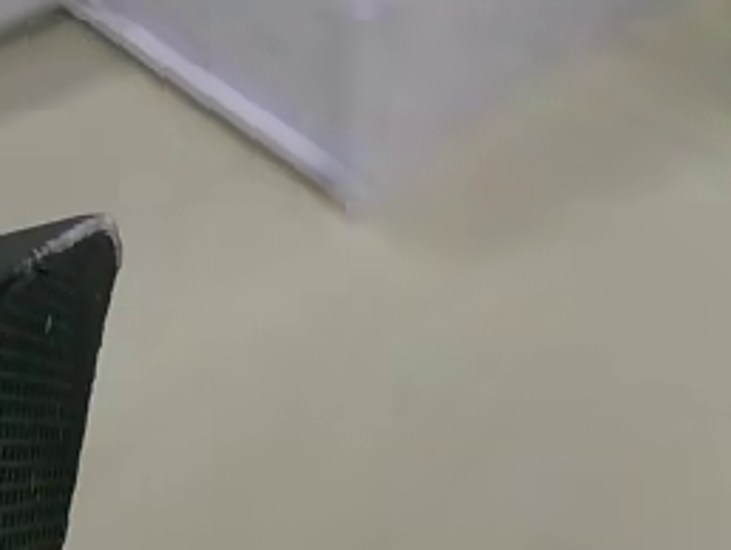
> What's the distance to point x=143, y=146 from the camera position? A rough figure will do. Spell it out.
three hundred eight millimetres
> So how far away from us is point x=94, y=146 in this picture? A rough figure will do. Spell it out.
three hundred seven millimetres
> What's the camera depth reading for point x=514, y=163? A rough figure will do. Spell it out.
three hundred thirteen millimetres
